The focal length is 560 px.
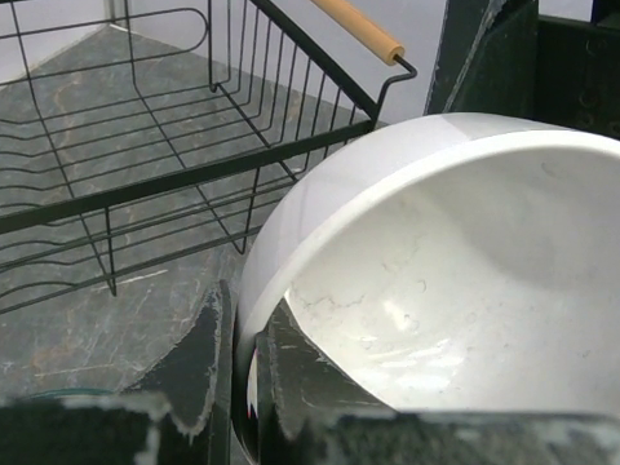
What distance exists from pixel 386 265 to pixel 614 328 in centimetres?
6.0

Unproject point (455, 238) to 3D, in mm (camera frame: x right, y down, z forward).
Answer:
(40, 2, 162)

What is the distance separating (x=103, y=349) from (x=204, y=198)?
194mm

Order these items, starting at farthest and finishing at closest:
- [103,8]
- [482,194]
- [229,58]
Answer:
[103,8], [229,58], [482,194]

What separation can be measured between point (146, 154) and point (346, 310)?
49.7 cm

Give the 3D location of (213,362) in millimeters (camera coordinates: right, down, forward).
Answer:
(-16, 21, 91)

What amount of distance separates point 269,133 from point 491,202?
0.534 m

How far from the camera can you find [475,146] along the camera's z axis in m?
0.100

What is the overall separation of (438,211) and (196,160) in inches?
19.12

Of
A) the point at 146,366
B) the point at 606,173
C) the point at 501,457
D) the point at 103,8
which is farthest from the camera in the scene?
the point at 103,8

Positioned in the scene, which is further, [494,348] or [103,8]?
[103,8]

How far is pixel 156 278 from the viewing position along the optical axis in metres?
0.495

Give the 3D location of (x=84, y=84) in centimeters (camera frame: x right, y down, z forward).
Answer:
(-28.6, -18.7, 67.9)

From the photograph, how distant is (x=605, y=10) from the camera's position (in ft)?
0.576

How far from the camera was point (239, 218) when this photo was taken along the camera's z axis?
1.849ft

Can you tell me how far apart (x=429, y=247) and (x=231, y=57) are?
2.223 feet

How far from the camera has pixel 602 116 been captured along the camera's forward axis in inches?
7.25

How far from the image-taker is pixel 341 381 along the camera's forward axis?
8.6 cm

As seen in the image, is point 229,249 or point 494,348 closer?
point 494,348

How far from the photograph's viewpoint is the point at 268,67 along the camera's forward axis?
2.509ft

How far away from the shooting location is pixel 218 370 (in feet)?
0.292

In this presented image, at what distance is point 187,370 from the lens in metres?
0.088
